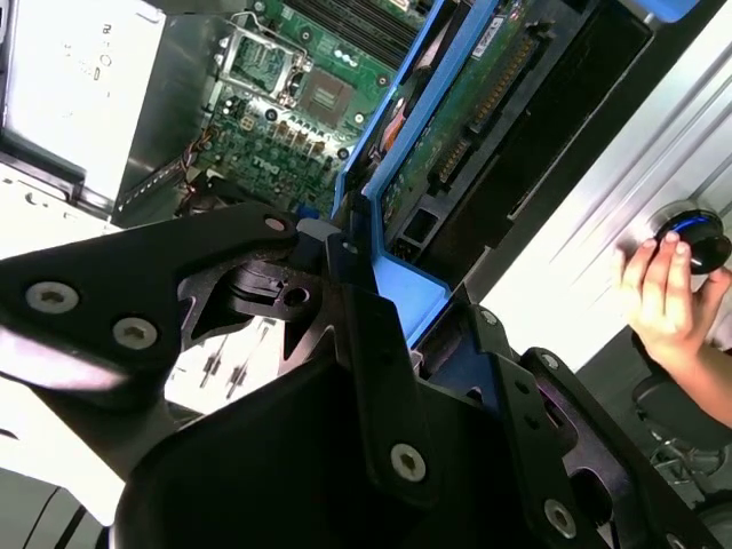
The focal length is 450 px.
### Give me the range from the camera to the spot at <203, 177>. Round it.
38 centimeters.

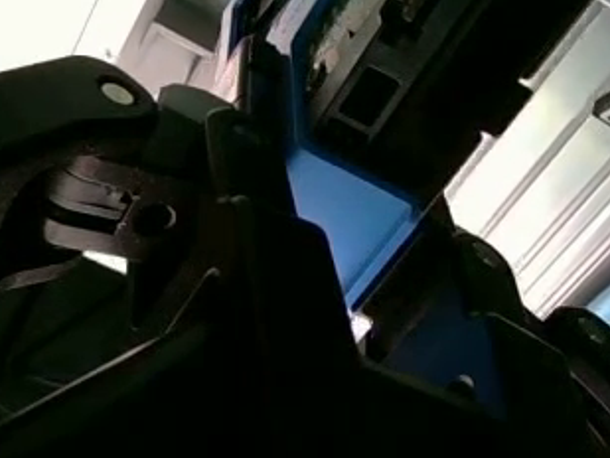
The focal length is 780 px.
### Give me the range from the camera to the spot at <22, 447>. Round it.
7 centimeters.

